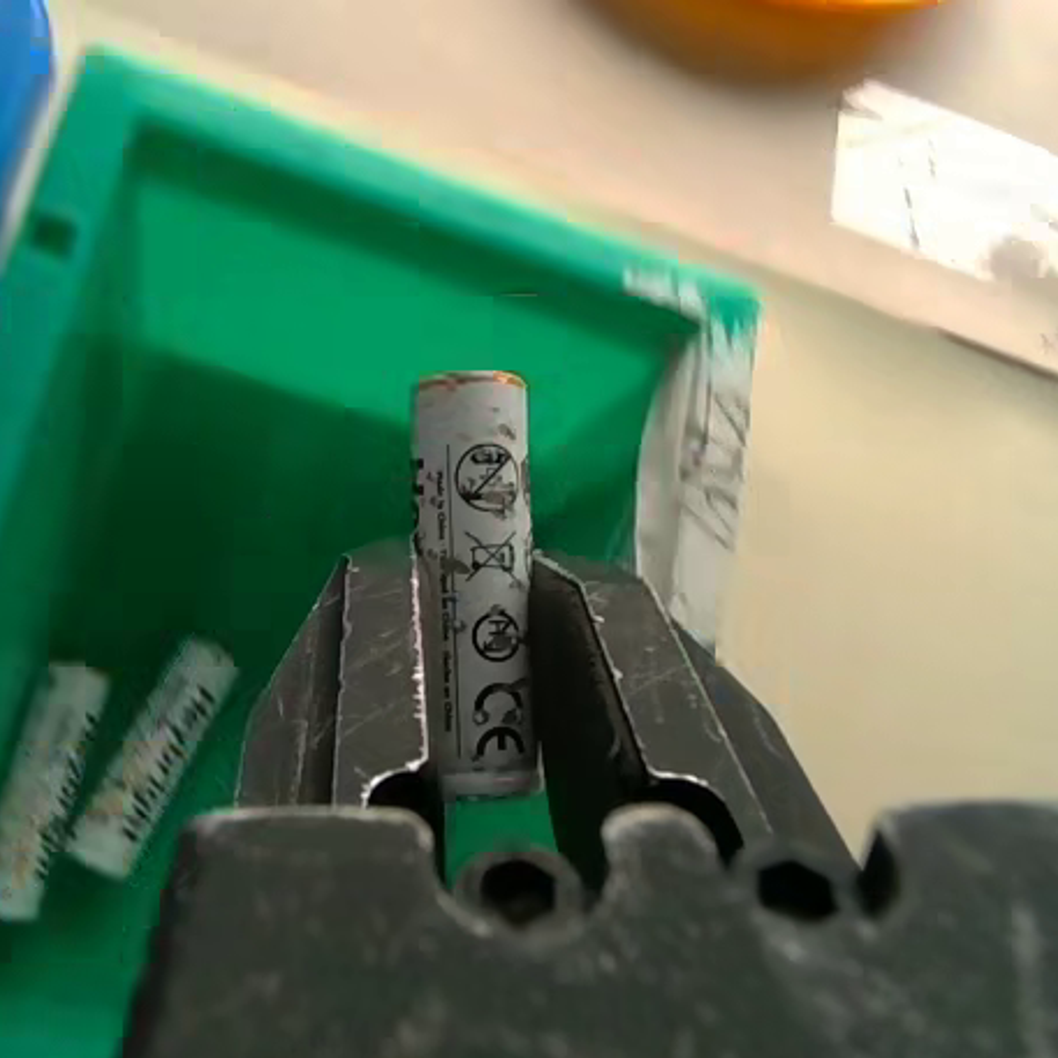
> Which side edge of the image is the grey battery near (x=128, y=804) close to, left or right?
left
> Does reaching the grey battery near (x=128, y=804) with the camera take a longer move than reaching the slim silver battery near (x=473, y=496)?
yes
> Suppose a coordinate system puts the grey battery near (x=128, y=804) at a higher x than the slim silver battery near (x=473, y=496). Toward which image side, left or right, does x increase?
left
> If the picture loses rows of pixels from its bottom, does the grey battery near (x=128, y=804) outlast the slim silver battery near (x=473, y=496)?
no
